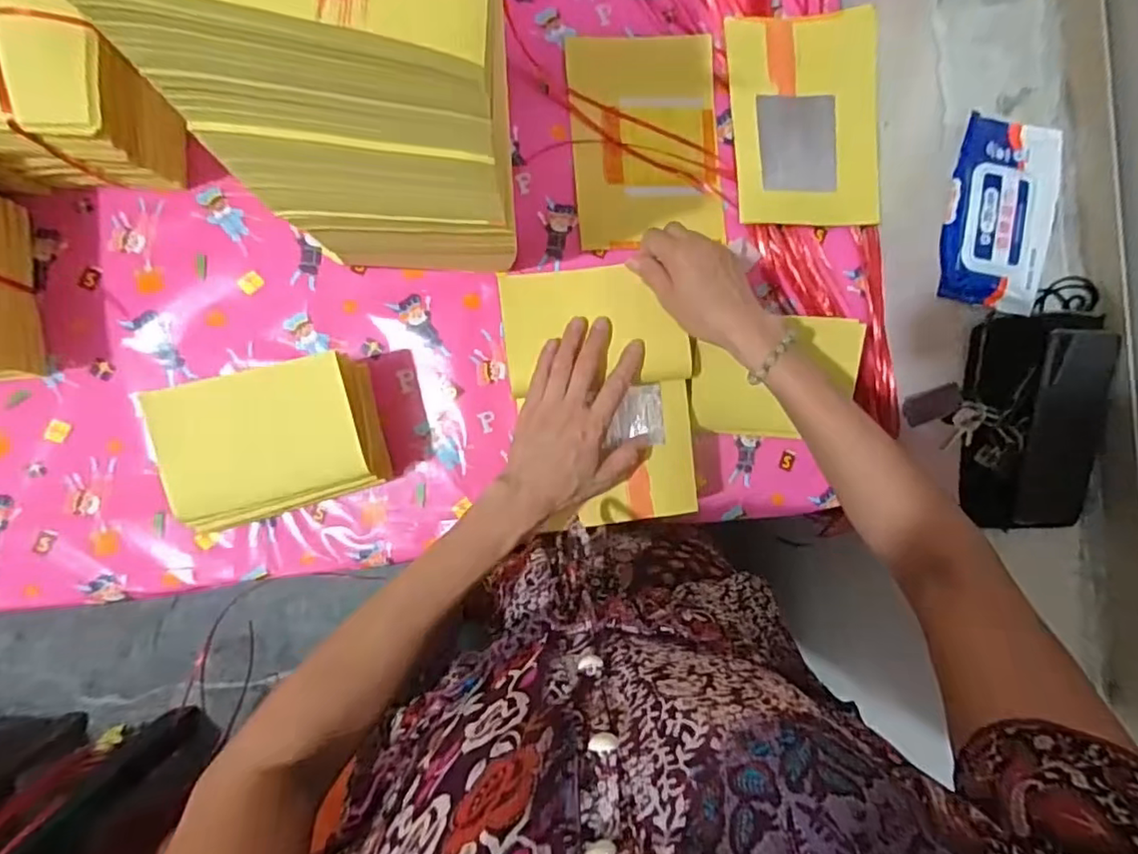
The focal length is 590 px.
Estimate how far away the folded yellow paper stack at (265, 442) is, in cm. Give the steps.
Edges: (156, 468), (378, 413)
Physical span ≈ 21.9 cm
Span in pixels = √((378 − 156)² + (468 − 413)²) = 229 px
Depth = focal length × physical span ÷ span in pixels = 590 × 21.9 ÷ 229 = 56.4 cm
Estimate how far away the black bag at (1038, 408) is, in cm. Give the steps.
Edges: (1049, 314), (1010, 530)
Physical span ≈ 19.7 cm
Span in pixels = √((1049 − 1010)² + (530 − 314)²) = 219 px
Depth = focal length × physical span ÷ span in pixels = 590 × 19.7 ÷ 219 = 53.1 cm
